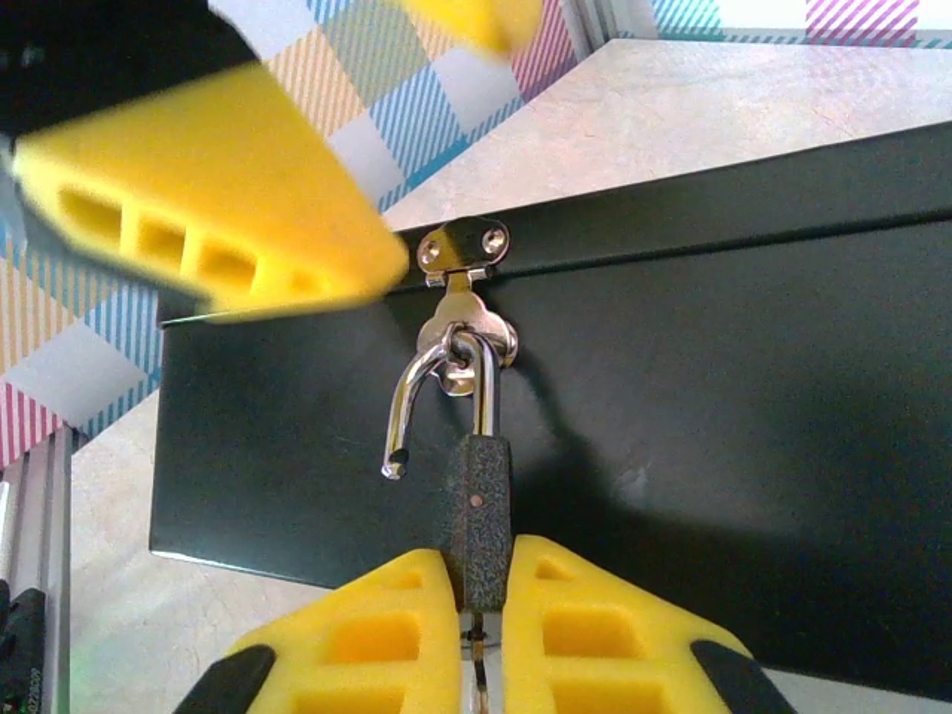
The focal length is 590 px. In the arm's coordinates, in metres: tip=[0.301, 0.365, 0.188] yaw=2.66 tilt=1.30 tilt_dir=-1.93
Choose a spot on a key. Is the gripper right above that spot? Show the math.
Key: at (479, 662)
Spot straight below the gripper: (478, 579)
Gap right in the picture ≈ 0.002 m
Gap up in the picture ≈ -0.014 m
Picture right, in the arm's axes = (cos(yaw), sin(yaw)) = (cos(2.66), sin(2.66)) = (-0.886, 0.463)
Picture up, in the arm's axes = (-sin(yaw), cos(yaw)) = (-0.463, -0.886)
Move = gap right × picture right + gap up × picture up = 0.002 × (-0.886, 0.463) + (-0.014) × (-0.463, -0.886) = (0.005, 0.013) m
New position = tip + move = (0.301, 0.365) + (0.005, 0.013) = (0.306, 0.378) m
Length of the move = √(0.005² + 0.013²) = 0.014 m
Lined up (within 0.02 m)? 0.014 < 0.02, so yes
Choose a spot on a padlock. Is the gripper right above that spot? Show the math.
Padlock: at (479, 499)
Spot straight below the gripper: (478, 579)
Gap right in the picture ≈ 0.004 m
Gap up in the picture ≈ 0.007 m
Picture right, in the arm's axes = (cos(yaw), sin(yaw)) = (cos(2.66), sin(2.66)) = (-0.886, 0.463)
Picture up, in the arm's axes = (-sin(yaw), cos(yaw)) = (-0.463, -0.886)
Move = gap right × picture right + gap up × picture up = 0.004 × (-0.886, 0.463) + 0.007 × (-0.463, -0.886) = (-0.007, -0.004) m
New position = tip + move = (0.301, 0.365) + (-0.007, -0.004) = (0.294, 0.361) m
Length of the move = √((-0.007)² + (-0.004)²) = 0.008 m
Lined up (within 0.02 m)? 0.008 < 0.02, so yes
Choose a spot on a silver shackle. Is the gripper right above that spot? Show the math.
Silver shackle: at (400, 409)
Spot straight below the gripper: (478, 579)
Gap right in the picture ≈ -0.013 m
Gap up in the picture ≈ 0.033 m
Picture right, in the arm's axes = (cos(yaw), sin(yaw)) = (cos(2.66), sin(2.66)) = (-0.886, 0.463)
Picture up, in the arm's axes = (-sin(yaw), cos(yaw)) = (-0.463, -0.886)
Move = gap right × picture right + gap up × picture up = -0.013 × (-0.886, 0.463) + 0.033 × (-0.463, -0.886) = (-0.004, -0.035) m
New position = tip + move = (0.301, 0.365) + (-0.004, -0.035) = (0.297, 0.330) m
Length of the move = √((-0.004)² + (-0.035)²) = 0.035 m
Lined up (within 0.02 m)? 0.035 ≥ 0.02, so no
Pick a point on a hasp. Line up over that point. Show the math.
Hasp: at (464, 308)
Spot straight below the gripper: (478, 579)
Gap right in the picture ≈ 0.002 m
Gap up in the picture ≈ 0.054 m
Picture right, in the arm's axes = (cos(yaw), sin(yaw)) = (cos(2.66), sin(2.66)) = (-0.886, 0.463)
Picture up, in the arm's axes = (-sin(yaw), cos(yaw)) = (-0.463, -0.886)
Move = gap right × picture right + gap up × picture up = 0.002 × (-0.886, 0.463) + 0.054 × (-0.463, -0.886) = (-0.027, -0.047) m
New position = tip + move = (0.301, 0.365) + (-0.027, -0.047) = (0.274, 0.318) m
Length of the move = √((-0.027)² + (-0.047)²) = 0.054 m
Already lined up (within 0.02 m)? 0.054 ≥ 0.02, so no
